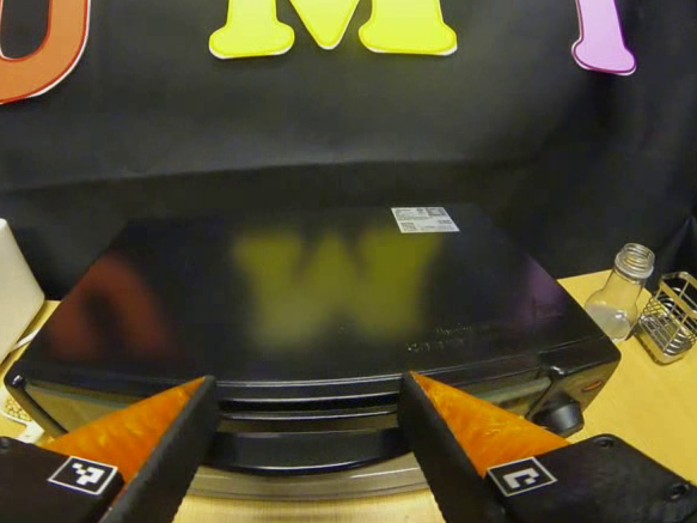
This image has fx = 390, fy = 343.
**Compare the depth of the spot at (612, 208) and the spot at (124, 347); which is closer to the camera?**
The spot at (124, 347).

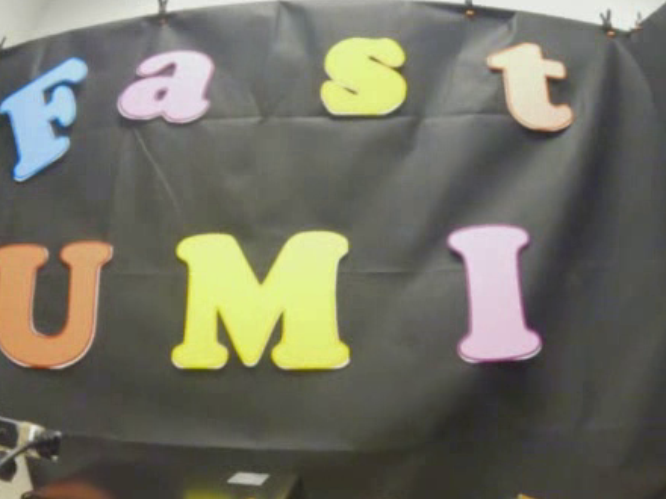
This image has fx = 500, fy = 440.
**Compare the depth of the spot at (233, 227) and the spot at (120, 478); which is closer to the camera?**
The spot at (120, 478).

